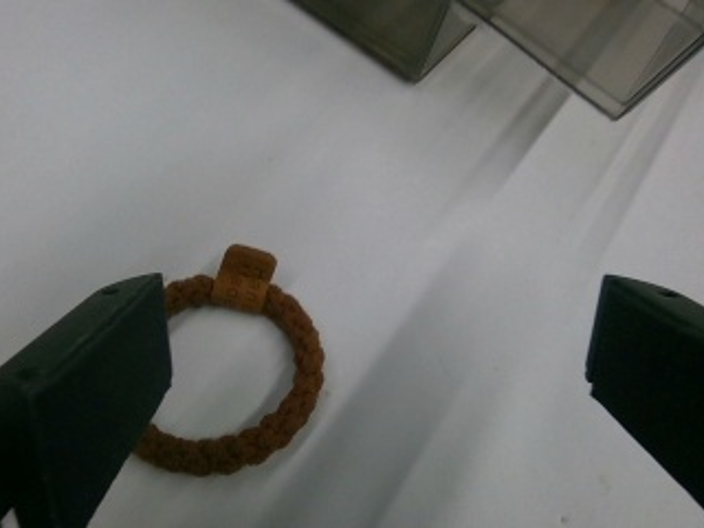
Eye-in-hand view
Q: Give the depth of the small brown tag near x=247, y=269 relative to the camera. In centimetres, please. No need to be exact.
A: Looks like 13 centimetres.
